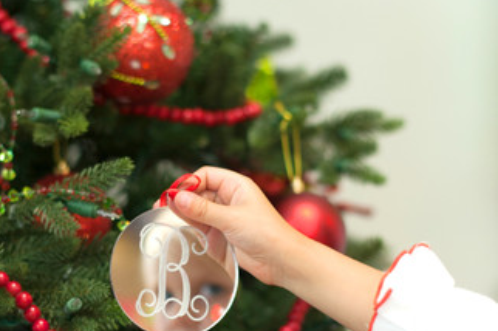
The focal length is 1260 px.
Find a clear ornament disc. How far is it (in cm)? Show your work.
Pixel: (173, 276)
Endpoints: (122, 232), (223, 316)
Span in pixels = sqrt((223 - 122)^2 + (316 - 232)^2) = 131 px
Actual span: about 8.9 cm
Depth = focal length * actual span / span in pixels = 1260 * 8.9 / 131 = 85.6 cm
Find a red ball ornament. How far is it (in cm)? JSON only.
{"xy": [146, 44], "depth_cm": 95.5}
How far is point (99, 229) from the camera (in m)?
0.927
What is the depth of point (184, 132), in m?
1.063
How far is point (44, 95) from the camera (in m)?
0.940
